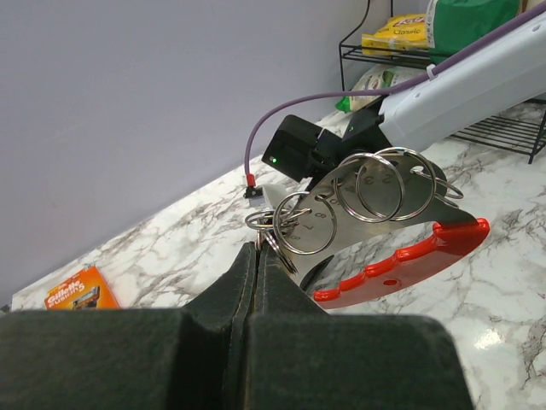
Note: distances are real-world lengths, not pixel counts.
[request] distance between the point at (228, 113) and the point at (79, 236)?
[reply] 408 millimetres
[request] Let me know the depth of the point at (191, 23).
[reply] 605 millimetres
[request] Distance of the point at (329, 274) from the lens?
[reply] 519 millimetres
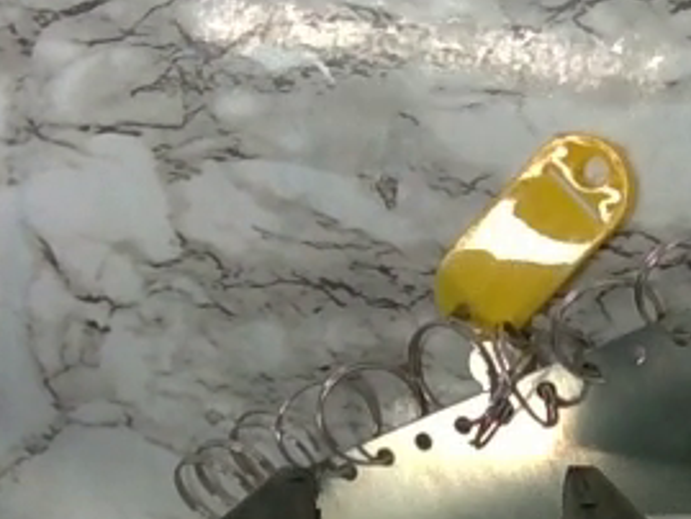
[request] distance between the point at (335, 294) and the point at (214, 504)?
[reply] 62 millimetres
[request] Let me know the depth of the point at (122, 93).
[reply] 244 millimetres
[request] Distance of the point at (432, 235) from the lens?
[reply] 214 millimetres
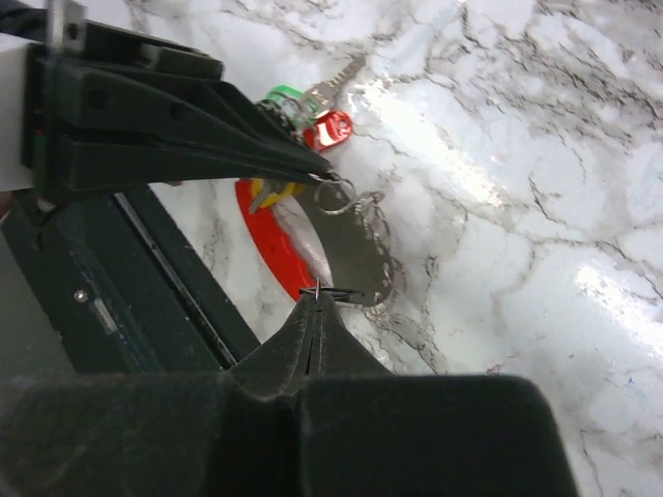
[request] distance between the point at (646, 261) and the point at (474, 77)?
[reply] 137 millimetres
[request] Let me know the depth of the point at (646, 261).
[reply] 203 millimetres
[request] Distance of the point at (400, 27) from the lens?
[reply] 261 millimetres
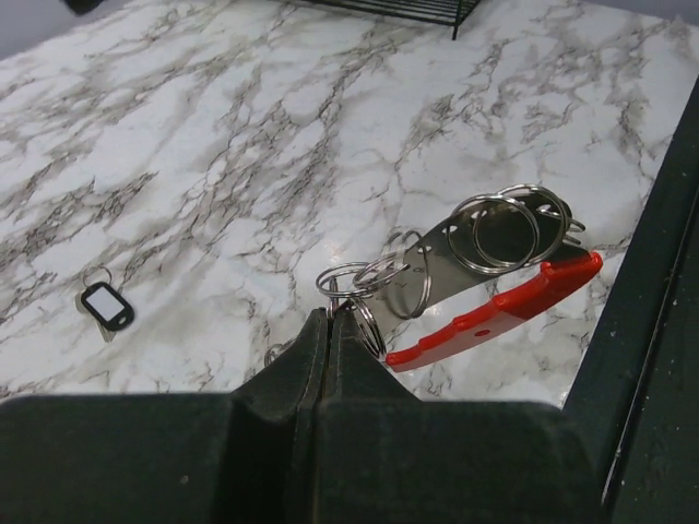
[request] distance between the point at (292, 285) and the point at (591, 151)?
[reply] 302 millimetres
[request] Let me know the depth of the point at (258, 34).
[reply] 542 millimetres
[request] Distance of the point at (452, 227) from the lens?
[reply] 127 millimetres
